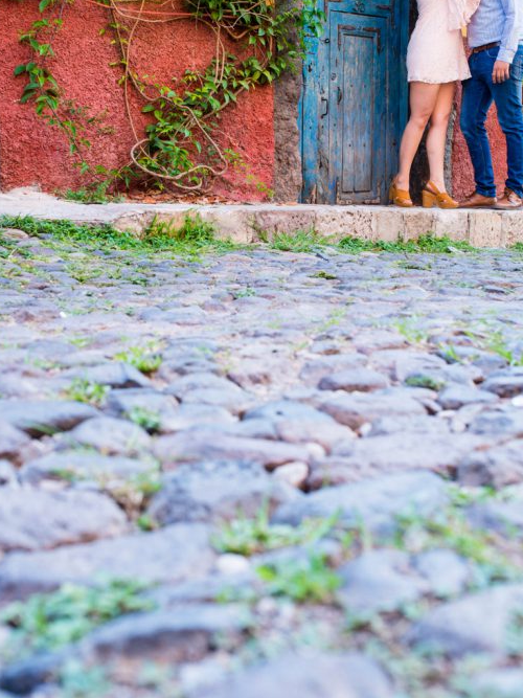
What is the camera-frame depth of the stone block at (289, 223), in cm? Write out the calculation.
Edges: (252, 226), (316, 217)
Real span parallel to the image plane ≈ 36.7 cm
Apparent span = √((316 − 252)² + (226 − 217)²) = 65 px
Focal length ≈ 950 px
Depth = focal length × real span ÷ apparent span = 950 × 36.7 ÷ 65 = 536.4 cm
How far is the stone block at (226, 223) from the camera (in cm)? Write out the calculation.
Edges: (204, 219), (254, 219)
Real span parallel to the image plane ≈ 27.3 cm
Apparent span = 254 − 204 = 50 px
Depth = focal length × real span ÷ apparent span = 950 × 27.3 ÷ 50 = 518.7 cm
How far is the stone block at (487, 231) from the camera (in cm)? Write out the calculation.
Edges: (485, 209), (485, 247)
Real span parallel to the image plane ≈ 25.3 cm
Apparent span = 247 − 209 = 38 px
Depth = focal length × real span ÷ apparent span = 950 × 25.3 ÷ 38 = 632.5 cm
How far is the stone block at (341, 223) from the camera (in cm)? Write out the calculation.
Edges: (314, 219), (372, 222)
Real span parallel to the image plane ≈ 34.8 cm
Apparent span = √((372 − 314)² + (222 − 219)²) = 58 px
Depth = focal length × real span ÷ apparent span = 950 × 34.8 ÷ 58 = 570.0 cm
